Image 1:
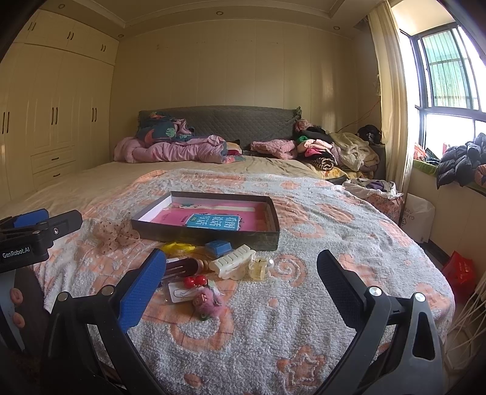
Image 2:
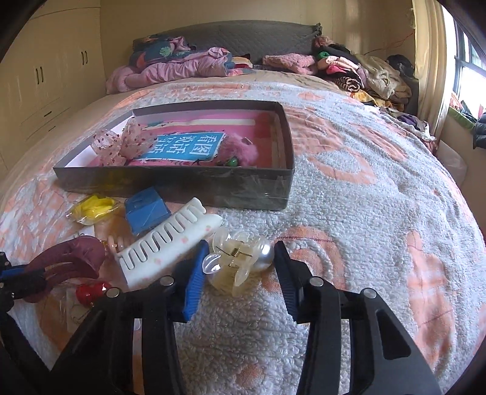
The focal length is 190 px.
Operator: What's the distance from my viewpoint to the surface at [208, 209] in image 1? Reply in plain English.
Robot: 51.5 cm from the camera.
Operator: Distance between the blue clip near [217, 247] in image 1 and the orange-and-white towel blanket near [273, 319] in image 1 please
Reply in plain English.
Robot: ~14.3 cm
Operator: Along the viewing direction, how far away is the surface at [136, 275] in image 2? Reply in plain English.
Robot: It's 9.0 cm away.
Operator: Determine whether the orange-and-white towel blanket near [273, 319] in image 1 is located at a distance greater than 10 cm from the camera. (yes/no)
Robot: Yes
